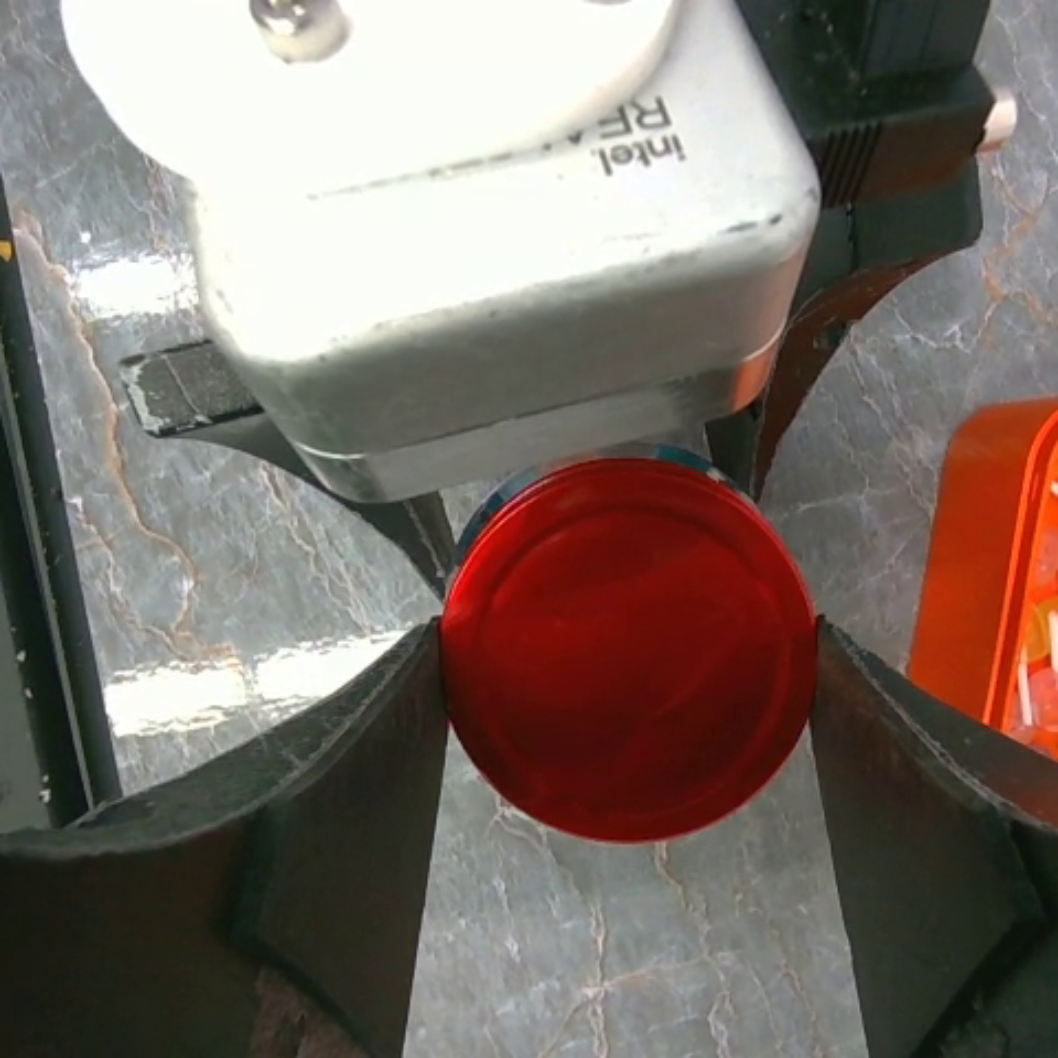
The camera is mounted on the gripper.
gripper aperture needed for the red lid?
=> Around 6.0 centimeters
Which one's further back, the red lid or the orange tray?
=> The orange tray
